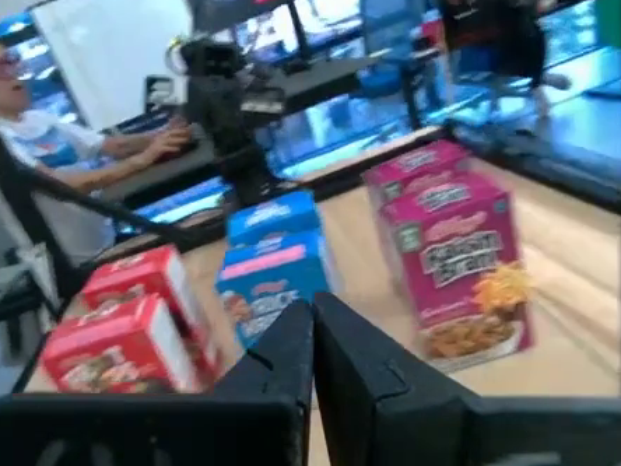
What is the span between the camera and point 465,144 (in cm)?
82.7

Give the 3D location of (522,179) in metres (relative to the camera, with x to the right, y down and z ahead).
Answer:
(0.293, -0.074, 0.664)

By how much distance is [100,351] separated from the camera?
0.270 meters

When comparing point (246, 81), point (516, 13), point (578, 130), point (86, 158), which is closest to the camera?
point (246, 81)

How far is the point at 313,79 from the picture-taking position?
1.244m

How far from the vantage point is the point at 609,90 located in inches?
134.70

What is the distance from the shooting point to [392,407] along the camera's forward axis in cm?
5.8

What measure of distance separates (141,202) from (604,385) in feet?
3.272

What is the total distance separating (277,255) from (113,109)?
3.010 metres

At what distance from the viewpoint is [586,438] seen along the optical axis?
0.124ft

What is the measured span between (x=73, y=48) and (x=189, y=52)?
2.666 metres

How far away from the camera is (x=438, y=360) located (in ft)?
1.066

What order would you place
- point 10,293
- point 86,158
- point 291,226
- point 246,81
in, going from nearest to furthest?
point 291,226
point 246,81
point 10,293
point 86,158

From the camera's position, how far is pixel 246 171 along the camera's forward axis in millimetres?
774

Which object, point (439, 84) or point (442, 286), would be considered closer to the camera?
point (442, 286)

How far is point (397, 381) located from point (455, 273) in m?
0.248

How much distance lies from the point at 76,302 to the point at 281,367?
2.581 ft

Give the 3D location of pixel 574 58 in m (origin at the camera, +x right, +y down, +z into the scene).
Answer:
(1.927, -1.288, 3.521)

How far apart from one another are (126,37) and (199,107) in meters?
2.645

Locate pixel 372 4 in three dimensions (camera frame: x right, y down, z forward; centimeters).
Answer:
(42.1, -157.0, 317.4)

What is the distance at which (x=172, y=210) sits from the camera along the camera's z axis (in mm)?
979

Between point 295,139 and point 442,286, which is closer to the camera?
point 442,286

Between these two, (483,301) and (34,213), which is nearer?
(483,301)
